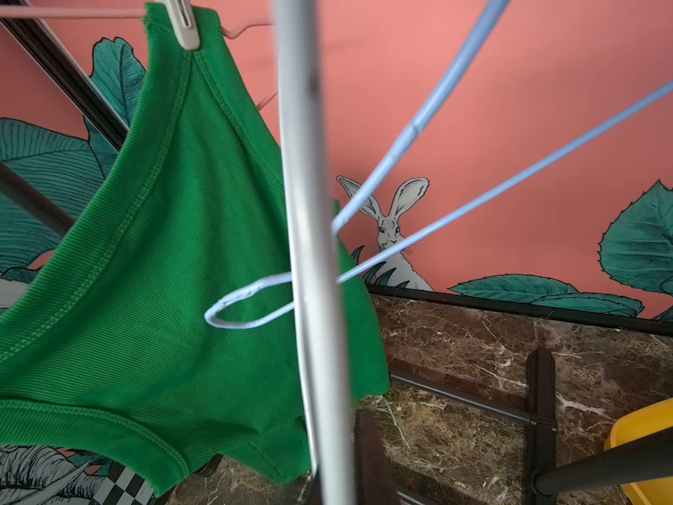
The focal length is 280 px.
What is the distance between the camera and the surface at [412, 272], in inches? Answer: Approximately 25.5 inches.
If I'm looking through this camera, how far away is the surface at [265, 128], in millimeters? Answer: Roughly 247 millimeters.
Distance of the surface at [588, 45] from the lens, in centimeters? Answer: Roughly 29.1 centimeters.
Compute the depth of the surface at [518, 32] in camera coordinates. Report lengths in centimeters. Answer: 30.4 centimeters from the camera.
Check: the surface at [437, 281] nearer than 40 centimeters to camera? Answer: No.
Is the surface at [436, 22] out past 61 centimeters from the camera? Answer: No.
